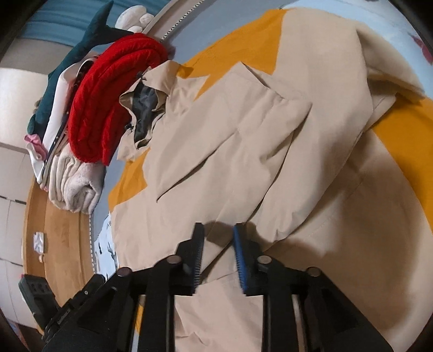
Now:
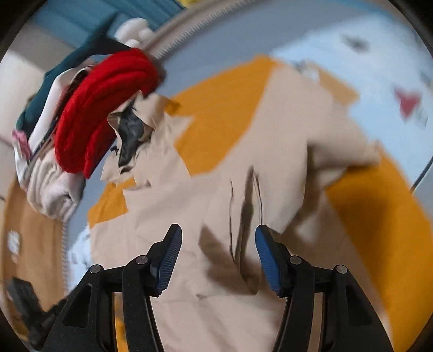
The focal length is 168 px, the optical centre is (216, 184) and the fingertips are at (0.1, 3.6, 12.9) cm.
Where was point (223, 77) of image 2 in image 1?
[234, 33]
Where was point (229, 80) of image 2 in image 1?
[242, 34]
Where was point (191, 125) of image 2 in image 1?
[206, 81]
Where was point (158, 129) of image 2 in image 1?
[172, 93]
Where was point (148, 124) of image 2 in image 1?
[161, 89]
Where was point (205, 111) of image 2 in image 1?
[221, 66]
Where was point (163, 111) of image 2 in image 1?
[175, 76]
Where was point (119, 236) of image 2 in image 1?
[139, 214]
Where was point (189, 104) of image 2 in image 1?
[202, 65]
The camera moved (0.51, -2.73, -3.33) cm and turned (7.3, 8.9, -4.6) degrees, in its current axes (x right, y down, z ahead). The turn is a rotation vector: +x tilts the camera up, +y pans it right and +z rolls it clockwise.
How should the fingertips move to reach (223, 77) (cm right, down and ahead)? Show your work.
Same point in image 1: (234, 33)
Lens distortion: too large to triangulate
Estimated depth ≈ 26.3 cm
Right of the camera ≈ 1.1 cm
Down from the camera ≈ -19.7 cm
Offset = (right, down, depth) − fingertips = (1.1, -19.7, 26.3) − (0.1, 3.6, 12.9) = (1.0, -23.3, 13.4) cm
Would closing now pinch that exact spot? no
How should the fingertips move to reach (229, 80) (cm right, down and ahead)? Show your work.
Same point in image 1: (242, 34)
Lens distortion: too large to triangulate
Estimated depth ≈ 25.0 cm
Right of the camera ≈ 2.2 cm
Down from the camera ≈ -17.9 cm
Offset = (right, down, depth) − fingertips = (2.2, -17.9, 25.0) − (0.1, 3.6, 12.9) = (2.1, -21.5, 12.1) cm
Would closing now pinch that exact spot? no
